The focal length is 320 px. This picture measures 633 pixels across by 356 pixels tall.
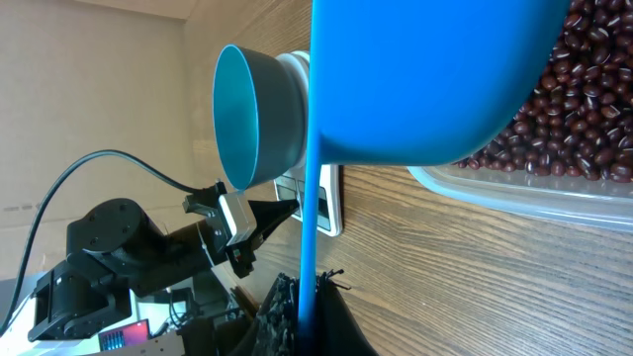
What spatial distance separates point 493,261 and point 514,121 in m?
0.108

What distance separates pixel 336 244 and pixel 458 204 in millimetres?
185

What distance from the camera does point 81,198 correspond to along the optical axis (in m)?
0.969

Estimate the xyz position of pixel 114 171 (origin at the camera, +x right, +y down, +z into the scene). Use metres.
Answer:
(-0.632, -0.016, 1.011)

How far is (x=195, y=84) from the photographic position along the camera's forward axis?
991 mm

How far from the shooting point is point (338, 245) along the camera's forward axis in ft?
1.309

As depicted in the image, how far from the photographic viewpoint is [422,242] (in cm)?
28.3

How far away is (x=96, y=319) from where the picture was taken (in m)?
0.325

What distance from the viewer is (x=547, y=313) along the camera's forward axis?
0.201m

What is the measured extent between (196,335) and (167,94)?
78.2 centimetres

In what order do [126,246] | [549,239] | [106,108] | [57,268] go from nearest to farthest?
[549,239]
[126,246]
[57,268]
[106,108]

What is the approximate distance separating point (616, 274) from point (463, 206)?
93 mm

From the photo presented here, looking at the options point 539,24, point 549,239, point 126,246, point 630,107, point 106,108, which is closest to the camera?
point 539,24

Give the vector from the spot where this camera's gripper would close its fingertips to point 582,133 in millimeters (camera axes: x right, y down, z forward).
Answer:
(131, -56, 60)

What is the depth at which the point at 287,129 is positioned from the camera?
1.085ft

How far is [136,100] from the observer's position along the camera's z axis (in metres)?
1.011

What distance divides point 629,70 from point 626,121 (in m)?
0.022

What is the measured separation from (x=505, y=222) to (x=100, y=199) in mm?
1116

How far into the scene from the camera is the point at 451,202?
0.255m

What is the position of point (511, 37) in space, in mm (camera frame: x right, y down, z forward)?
(43, -31, 69)

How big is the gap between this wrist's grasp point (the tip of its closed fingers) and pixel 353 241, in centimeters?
28.4

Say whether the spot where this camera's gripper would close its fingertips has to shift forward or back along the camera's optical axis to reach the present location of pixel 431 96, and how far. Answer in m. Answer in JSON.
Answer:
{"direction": "back", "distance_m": 0.019}

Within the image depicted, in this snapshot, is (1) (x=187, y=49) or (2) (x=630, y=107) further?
(1) (x=187, y=49)

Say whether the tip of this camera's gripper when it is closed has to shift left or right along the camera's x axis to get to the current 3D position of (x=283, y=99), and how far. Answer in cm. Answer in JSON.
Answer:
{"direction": "left", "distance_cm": 3.0}

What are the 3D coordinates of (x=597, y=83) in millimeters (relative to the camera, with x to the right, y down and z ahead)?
(134, -44, 149)

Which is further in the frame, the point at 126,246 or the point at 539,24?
the point at 126,246

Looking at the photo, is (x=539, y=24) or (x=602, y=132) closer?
(x=539, y=24)
